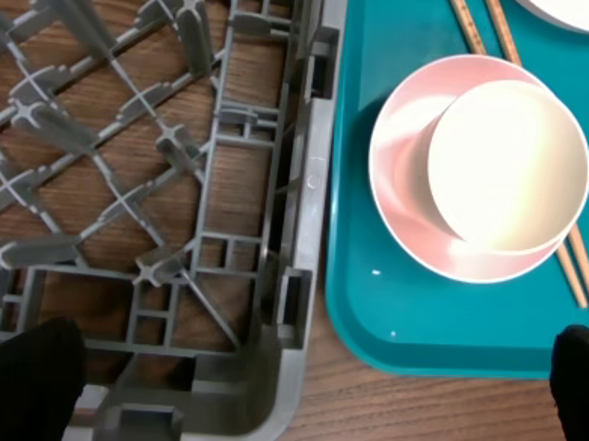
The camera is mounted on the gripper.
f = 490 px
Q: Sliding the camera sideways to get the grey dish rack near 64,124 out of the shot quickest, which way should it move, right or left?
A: right
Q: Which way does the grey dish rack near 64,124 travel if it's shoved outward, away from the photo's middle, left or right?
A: left
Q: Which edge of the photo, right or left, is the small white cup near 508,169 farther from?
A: left
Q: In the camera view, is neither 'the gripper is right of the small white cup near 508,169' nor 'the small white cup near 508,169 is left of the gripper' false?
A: no
